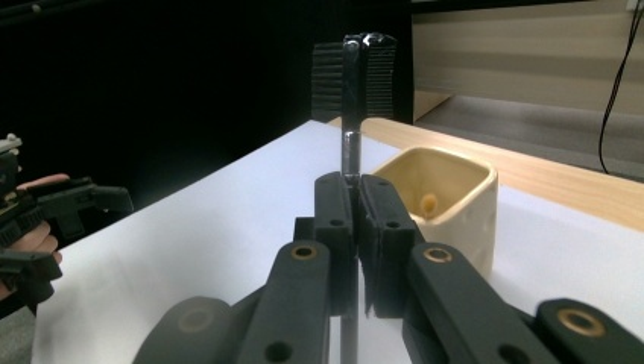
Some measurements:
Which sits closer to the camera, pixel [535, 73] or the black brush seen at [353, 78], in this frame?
black brush seen at [353, 78]
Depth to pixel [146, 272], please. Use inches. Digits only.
15.8
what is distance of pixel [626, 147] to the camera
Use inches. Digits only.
52.6
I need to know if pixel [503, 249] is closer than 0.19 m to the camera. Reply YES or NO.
NO.
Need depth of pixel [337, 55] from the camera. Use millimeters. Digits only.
86
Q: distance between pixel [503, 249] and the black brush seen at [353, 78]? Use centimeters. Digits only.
28.8
